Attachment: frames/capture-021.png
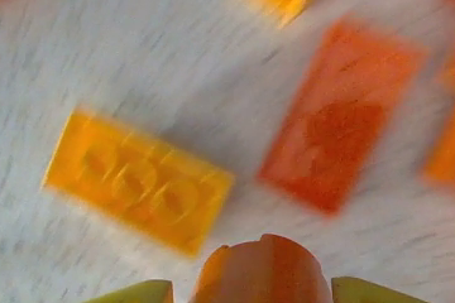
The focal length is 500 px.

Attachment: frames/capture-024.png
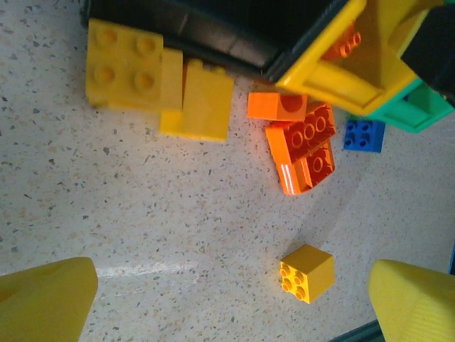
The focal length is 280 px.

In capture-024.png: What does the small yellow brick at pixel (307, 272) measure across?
5.4 centimeters or so.

